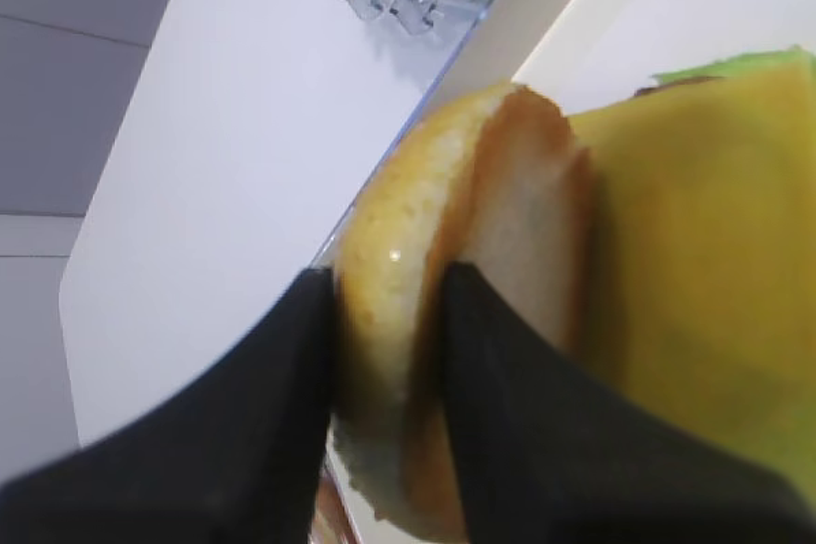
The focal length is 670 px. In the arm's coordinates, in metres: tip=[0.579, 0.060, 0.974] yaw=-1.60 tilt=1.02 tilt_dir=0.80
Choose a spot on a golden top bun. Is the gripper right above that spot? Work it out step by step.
Golden top bun: pixel (413, 230)
Going straight down, the gripper lands at: (634, 341)
Error right in the image ≈ 0.015 m (measured parallel to the ground, though from here the point appears left of the landing spot)
Error up in the image ≈ 0.017 m
Image right, in the arm's axes = (cos(yaw), sin(yaw)) = (cos(-1.60), sin(-1.60)) = (-0.029, -1.000)
Image up, in the arm's axes = (-sin(yaw), cos(yaw)) = (1.000, -0.029)
Move = error right · image right + error up · image up = 0.015 · (-0.029, -1.000) + 0.017 · (1.000, -0.029) = (0.017, -0.015) m
New position = tip + move = (0.579, 0.060) + (0.017, -0.015) = (0.596, 0.045) m
Distance to move = √(0.017² + (-0.015)²) = 0.023 m
Lined up (within 0.02 m)? 0.023 ≥ 0.02, so no
